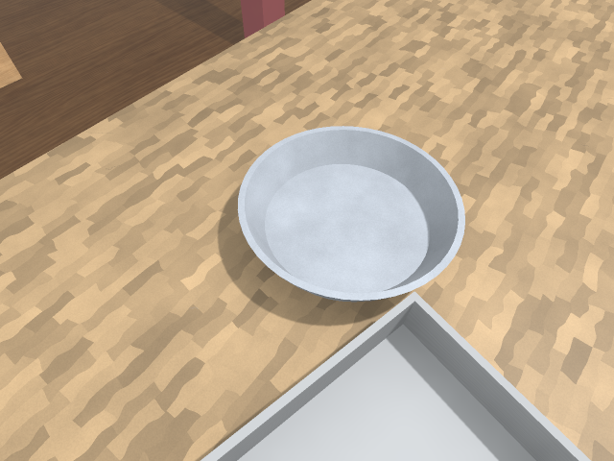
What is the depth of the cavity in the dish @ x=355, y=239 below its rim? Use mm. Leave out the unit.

24

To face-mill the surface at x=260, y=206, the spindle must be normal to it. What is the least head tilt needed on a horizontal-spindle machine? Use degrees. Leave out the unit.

26

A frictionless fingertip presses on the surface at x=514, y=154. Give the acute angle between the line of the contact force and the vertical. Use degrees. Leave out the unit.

0

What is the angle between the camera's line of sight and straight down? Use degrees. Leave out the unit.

37

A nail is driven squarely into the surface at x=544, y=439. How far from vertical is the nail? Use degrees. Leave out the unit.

90

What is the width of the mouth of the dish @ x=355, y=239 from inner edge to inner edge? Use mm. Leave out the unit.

135

